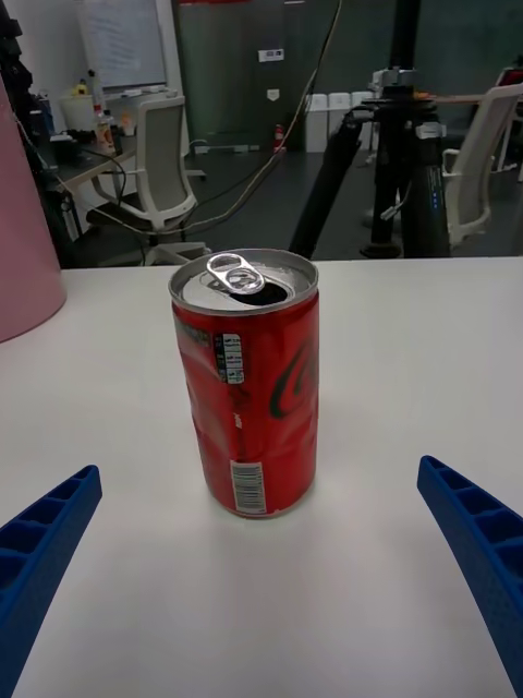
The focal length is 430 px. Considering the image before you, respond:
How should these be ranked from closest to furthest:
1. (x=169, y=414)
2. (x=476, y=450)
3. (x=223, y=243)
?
1. (x=476, y=450)
2. (x=169, y=414)
3. (x=223, y=243)

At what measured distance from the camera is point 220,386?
0.479ft

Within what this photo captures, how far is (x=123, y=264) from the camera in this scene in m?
2.755

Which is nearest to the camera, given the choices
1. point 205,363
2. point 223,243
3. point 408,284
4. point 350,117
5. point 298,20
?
point 205,363

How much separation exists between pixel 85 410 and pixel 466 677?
0.718 feet

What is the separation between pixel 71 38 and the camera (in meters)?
3.055

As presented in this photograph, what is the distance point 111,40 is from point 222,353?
382.1 centimetres

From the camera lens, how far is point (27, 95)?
2.882 feet

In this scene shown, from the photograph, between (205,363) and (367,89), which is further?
(367,89)

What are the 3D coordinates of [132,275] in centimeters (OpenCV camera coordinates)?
(-12.6, -7.7, 43.0)

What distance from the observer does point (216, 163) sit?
5754 mm

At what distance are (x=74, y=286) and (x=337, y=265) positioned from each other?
10.14 inches

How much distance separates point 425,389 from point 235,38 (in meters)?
7.082

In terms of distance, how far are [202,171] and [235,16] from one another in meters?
2.397

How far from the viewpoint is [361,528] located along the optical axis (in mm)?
179

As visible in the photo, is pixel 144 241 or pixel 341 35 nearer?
pixel 144 241

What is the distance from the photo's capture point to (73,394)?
26.9 centimetres

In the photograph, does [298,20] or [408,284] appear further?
[298,20]

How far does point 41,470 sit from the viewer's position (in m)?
0.216

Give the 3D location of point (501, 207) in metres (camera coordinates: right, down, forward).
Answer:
(2.016, -1.193, 3.494)

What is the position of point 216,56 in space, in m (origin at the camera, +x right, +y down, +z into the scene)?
(-0.587, -4.186, 5.975)

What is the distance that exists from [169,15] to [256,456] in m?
7.183

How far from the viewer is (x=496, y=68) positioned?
5.391 m
